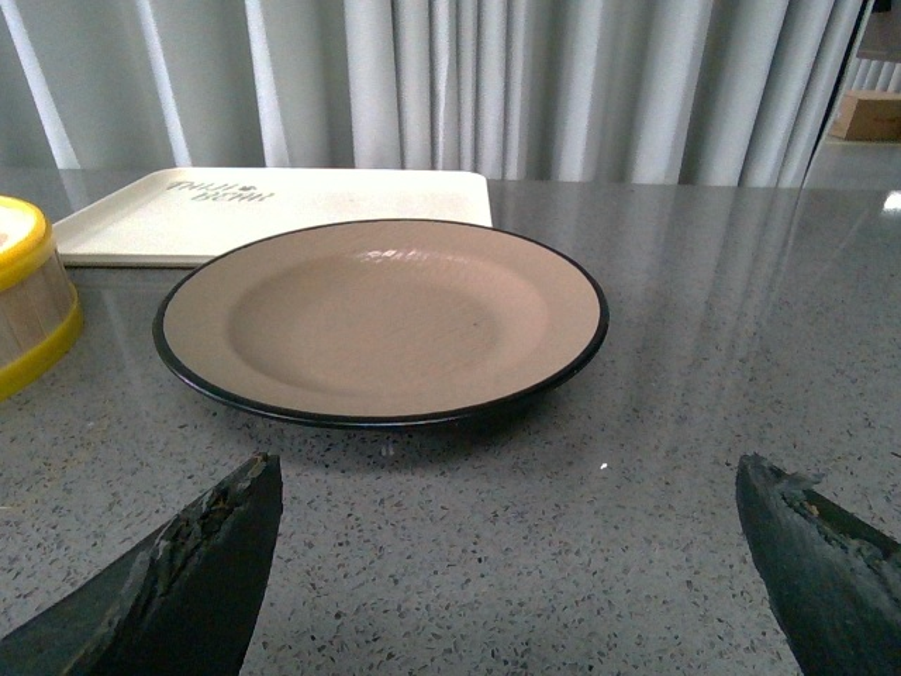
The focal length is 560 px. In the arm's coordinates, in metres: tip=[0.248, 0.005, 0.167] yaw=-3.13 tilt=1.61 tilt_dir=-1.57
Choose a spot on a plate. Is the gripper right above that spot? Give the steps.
Plate: at (379, 317)
Spot straight below the gripper: below the picture
Gap right in the picture ≈ -0.052 m
Gap up in the picture ≈ 0.223 m
Picture right, in the arm's axes = (cos(yaw), sin(yaw)) = (cos(-3.13), sin(-3.13)) = (-1.000, -0.012)
Picture up, in the arm's axes = (-sin(yaw), cos(yaw)) = (0.012, -1.000)
Move = gap right · picture right + gap up · picture up = -0.052 · (-1.000, -0.012) + 0.223 · (0.012, -1.000) = (0.055, -0.222) m
Goal = tip + move = (0.248, 0.005) + (0.055, -0.222) = (0.303, -0.217) m
Distance to move = √(0.055² + (-0.222)²) = 0.229 m
Lined up (within 0.02 m)? 0.229 ≥ 0.02, so no
